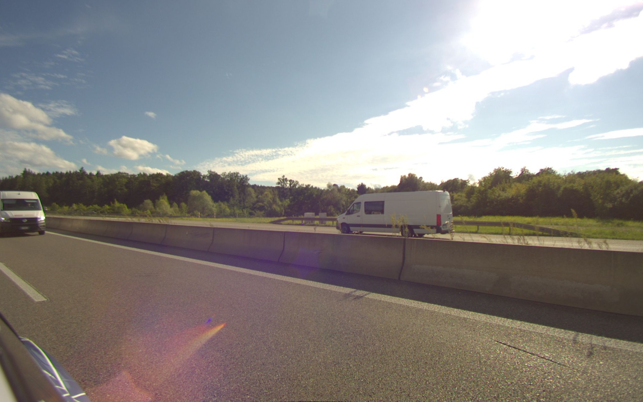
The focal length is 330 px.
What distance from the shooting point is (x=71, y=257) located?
10205 millimetres

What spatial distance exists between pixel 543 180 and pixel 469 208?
119 ft

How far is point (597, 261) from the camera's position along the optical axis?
4703mm

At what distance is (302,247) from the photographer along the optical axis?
8463 mm

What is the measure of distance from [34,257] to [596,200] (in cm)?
4683

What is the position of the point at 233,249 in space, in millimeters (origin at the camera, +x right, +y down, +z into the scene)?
(-2546, 1470, 10250)

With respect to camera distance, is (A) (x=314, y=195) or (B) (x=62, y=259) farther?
(A) (x=314, y=195)

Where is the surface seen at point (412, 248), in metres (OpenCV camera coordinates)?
(1.86, 0.91, 6.50)

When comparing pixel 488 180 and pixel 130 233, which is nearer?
pixel 130 233

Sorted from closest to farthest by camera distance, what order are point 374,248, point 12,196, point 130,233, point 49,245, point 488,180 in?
point 374,248 → point 49,245 → point 130,233 → point 12,196 → point 488,180

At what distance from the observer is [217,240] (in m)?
11.0

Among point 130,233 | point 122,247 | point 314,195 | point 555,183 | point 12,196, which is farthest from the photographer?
point 314,195

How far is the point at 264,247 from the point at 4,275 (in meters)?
5.87

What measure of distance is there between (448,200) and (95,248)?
623 inches

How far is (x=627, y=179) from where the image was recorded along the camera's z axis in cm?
3815

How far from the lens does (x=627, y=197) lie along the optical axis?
31918 millimetres

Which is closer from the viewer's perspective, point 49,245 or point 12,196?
point 49,245

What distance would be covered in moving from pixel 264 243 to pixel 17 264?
6.69 metres

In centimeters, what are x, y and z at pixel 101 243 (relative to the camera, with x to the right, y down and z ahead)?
(-926, 182, 1439)

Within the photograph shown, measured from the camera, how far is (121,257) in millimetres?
10112

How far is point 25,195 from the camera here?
21.1 meters

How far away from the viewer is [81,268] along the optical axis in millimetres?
8175

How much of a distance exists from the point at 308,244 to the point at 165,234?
310 inches
